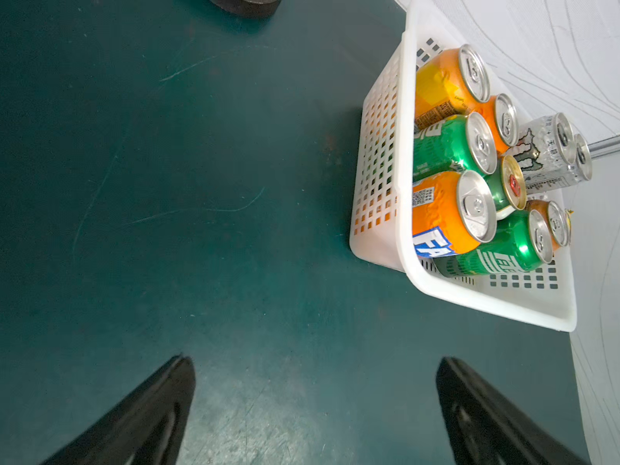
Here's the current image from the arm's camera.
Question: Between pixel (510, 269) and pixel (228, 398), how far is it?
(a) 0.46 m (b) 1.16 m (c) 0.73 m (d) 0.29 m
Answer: (d)

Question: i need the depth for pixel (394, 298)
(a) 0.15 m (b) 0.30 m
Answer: (b)

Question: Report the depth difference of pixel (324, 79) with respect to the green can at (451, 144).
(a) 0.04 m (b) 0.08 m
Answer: (b)

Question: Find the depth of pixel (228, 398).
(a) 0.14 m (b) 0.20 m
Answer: (b)

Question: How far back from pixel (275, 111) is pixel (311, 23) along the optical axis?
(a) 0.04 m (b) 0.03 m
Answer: (a)

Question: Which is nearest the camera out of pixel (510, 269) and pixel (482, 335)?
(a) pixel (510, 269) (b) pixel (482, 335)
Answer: (a)

